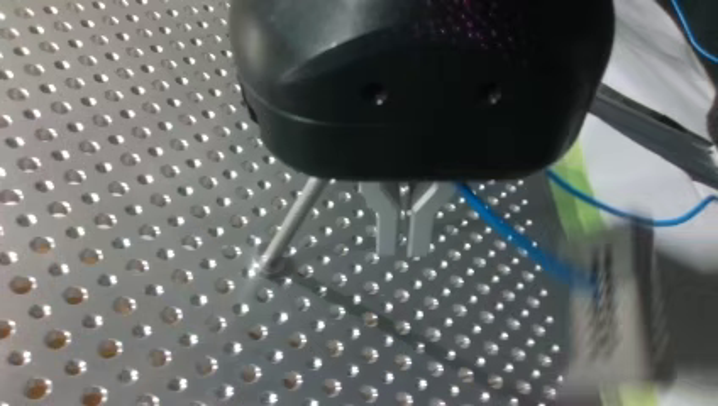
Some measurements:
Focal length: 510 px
the thin upright post located at (288,227) distance from viewpoint:
24 centimeters
measured depth of the point at (676,43):
82 centimeters
the point at (463,46) distance to camera:
7 centimeters
the point at (571,219) distance from the thin upright post located at (288,227):
27 centimeters
the point at (195,290) z-depth:
25 centimeters
